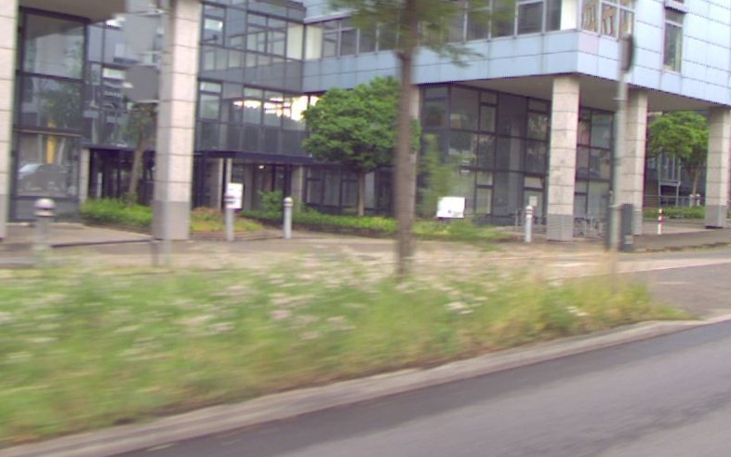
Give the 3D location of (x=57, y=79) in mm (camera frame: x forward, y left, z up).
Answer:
(26523, 9197, 4268)

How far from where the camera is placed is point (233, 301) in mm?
7010

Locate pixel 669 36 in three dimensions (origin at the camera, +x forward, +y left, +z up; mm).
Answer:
(38807, -12157, 7478)

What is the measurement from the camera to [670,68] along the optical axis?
3897 centimetres

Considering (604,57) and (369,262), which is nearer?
(369,262)

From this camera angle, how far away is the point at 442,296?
8.14 metres

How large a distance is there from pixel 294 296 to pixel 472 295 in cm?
187

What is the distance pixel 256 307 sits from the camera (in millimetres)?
6688

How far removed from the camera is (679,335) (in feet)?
30.8

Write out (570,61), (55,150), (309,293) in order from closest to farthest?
(309,293), (55,150), (570,61)

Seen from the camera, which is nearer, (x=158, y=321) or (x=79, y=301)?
(x=79, y=301)

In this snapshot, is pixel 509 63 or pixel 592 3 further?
pixel 592 3

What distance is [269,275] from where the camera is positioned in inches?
302

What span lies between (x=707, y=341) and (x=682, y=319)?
0.87m

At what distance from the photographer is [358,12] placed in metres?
10.5

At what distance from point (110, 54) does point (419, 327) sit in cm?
3296

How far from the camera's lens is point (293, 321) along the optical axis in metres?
6.92

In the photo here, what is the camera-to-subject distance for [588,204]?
47094mm

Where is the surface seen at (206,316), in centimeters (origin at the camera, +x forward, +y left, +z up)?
(651, 114, -61)

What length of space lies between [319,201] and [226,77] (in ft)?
24.5

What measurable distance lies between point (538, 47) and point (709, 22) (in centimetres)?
994

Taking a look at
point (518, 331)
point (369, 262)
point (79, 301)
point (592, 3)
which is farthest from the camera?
point (592, 3)

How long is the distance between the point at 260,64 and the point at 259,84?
3.03ft
